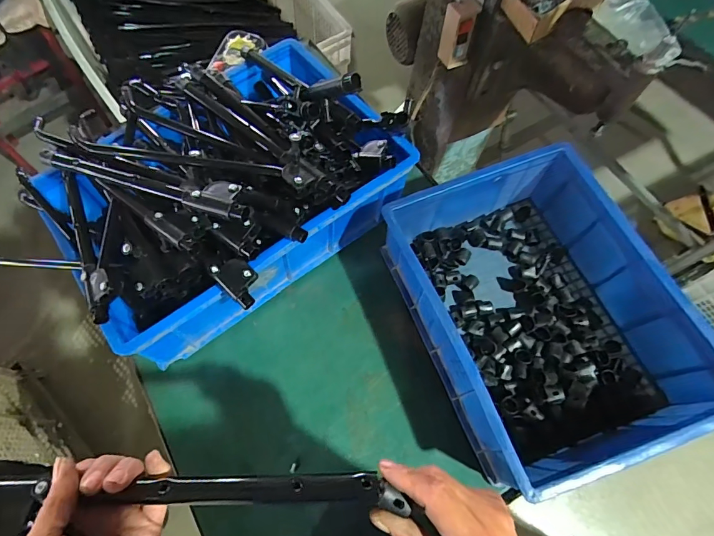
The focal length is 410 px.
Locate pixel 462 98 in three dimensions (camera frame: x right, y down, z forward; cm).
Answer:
(23.6, -38.9, 97.6)

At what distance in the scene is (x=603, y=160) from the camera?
1656mm

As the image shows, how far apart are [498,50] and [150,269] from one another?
76.1 cm

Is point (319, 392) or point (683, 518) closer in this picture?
point (319, 392)

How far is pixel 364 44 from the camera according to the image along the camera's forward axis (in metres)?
2.086

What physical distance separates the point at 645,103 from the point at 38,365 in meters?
2.678

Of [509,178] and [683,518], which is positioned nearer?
[509,178]

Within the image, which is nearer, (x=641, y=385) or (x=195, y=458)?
(x=195, y=458)

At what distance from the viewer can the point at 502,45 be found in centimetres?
82.2

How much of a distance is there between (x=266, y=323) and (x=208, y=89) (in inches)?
14.83

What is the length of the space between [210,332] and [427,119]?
849mm

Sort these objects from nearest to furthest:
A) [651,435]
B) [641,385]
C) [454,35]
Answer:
[651,435] < [641,385] < [454,35]

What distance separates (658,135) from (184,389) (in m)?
2.201

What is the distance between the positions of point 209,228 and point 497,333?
46.6 cm

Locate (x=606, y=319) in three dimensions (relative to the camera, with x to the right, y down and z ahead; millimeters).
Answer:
(394, 82, 700)

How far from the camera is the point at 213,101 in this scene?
593mm

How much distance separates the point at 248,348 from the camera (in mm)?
668

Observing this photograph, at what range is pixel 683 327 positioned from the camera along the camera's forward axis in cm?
57.3

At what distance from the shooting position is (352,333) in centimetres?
68.9

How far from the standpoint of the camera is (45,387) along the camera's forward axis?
52.13 inches

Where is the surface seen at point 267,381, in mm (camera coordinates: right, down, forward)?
(-144, 179, 645)

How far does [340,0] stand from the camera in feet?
6.544

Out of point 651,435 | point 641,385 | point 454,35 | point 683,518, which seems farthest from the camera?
point 683,518
